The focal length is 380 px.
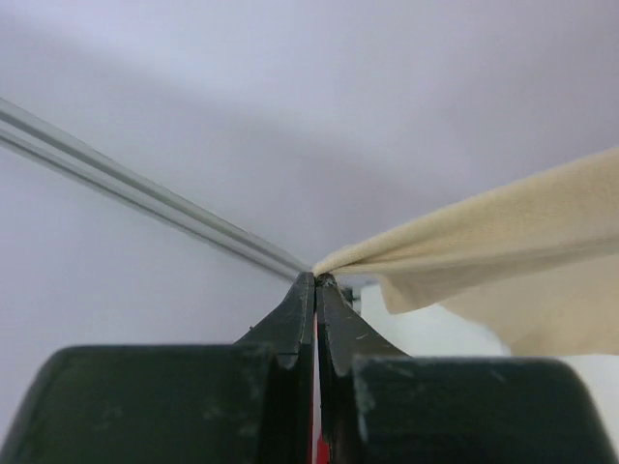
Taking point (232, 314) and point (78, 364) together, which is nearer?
point (78, 364)

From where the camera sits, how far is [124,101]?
36.0cm

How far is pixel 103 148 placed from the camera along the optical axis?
42.0 cm

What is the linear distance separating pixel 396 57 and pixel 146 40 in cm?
20.4

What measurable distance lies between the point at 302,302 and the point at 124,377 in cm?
7.6

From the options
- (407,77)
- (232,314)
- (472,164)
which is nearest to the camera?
(407,77)

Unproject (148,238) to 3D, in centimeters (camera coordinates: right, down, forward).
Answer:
(-20.5, 0.7, 46.5)

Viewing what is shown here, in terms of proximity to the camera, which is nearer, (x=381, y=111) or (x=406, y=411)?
(x=406, y=411)

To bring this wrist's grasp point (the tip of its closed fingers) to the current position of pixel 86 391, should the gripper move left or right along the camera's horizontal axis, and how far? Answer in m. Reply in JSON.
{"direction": "left", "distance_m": 0.020}

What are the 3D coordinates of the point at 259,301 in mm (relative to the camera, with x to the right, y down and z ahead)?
(-84, 105, 577)

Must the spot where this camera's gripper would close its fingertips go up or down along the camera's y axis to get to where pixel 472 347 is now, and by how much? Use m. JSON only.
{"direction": "down", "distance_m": 0.136}

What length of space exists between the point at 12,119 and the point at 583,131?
56.0 centimetres

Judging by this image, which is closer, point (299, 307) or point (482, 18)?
point (299, 307)

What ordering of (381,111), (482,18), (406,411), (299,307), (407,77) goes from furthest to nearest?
(381,111), (407,77), (482,18), (299,307), (406,411)

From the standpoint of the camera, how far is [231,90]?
344 millimetres

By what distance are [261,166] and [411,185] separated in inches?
7.03

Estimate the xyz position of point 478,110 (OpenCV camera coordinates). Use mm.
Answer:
(152, -113, 348)

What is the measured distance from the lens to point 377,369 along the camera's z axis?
0.03 m

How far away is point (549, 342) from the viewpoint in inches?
15.56

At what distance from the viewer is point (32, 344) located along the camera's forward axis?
34.8 cm

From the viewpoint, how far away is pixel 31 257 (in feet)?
1.20

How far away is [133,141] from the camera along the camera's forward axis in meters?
0.41

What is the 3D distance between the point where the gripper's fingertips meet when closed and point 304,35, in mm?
226

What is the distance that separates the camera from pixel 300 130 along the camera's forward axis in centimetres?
38.2

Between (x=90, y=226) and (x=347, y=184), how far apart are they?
0.30m

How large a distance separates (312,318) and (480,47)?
0.29m

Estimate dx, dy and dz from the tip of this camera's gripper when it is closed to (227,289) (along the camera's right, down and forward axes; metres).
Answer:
(-0.124, 0.062, 0.388)
